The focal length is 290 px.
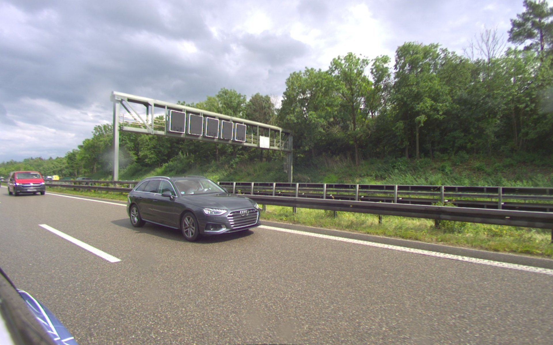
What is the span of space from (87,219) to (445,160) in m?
34.1

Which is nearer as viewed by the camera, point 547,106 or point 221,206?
point 221,206

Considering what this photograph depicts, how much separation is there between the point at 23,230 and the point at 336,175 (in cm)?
3405

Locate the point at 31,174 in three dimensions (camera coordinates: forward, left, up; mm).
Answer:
(24586, 20627, -235)

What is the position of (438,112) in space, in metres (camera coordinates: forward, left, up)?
(33.72, -19.49, 6.75)

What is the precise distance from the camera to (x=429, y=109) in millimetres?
30509

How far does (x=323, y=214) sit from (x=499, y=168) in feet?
88.3

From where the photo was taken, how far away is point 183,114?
25892 mm

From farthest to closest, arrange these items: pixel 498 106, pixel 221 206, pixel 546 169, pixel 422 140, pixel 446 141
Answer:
pixel 422 140 > pixel 446 141 > pixel 498 106 > pixel 546 169 > pixel 221 206

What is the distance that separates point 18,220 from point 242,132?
22964 millimetres

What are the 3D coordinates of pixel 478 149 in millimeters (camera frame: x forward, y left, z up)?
(31243, -22470, 2376)

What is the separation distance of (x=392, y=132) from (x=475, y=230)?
31.7m

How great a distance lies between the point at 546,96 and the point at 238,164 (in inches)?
1635

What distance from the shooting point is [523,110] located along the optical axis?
2624cm

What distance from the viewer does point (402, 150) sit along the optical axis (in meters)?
38.0

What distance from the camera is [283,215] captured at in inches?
365

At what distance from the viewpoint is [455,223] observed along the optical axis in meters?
6.49

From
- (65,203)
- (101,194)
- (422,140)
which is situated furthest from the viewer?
(422,140)

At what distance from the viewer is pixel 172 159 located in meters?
74.4

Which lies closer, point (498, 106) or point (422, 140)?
point (498, 106)

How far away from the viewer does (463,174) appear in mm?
28578

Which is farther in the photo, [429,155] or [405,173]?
[429,155]

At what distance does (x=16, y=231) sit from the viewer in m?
7.73
